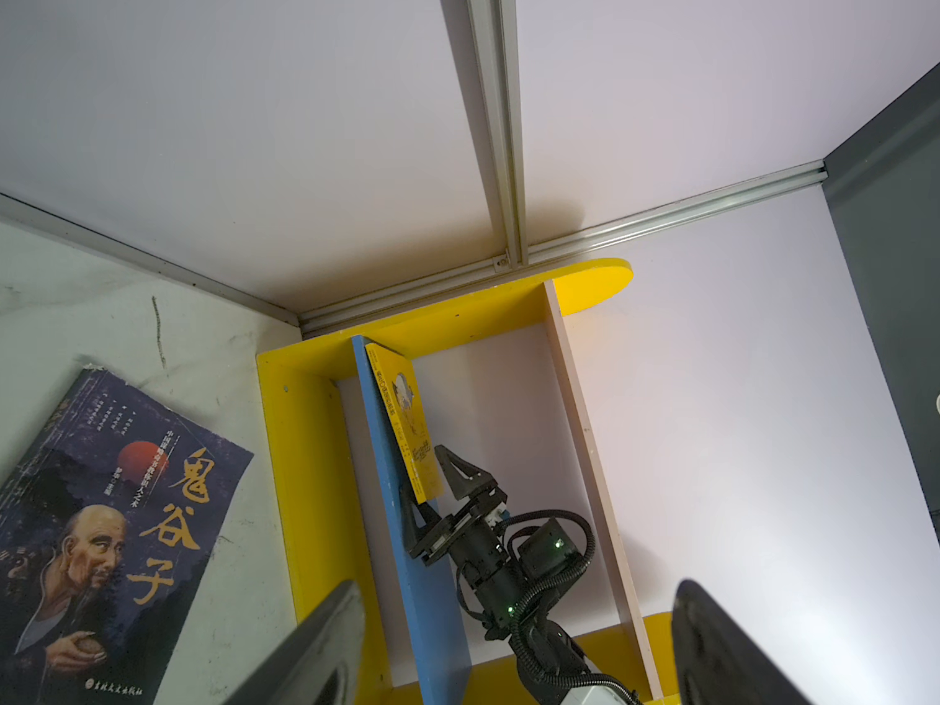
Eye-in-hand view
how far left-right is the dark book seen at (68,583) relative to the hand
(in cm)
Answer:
left: 30.1 centimeters
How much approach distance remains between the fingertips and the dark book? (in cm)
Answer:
~13.2 centimeters
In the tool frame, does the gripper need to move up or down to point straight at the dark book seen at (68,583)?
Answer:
down
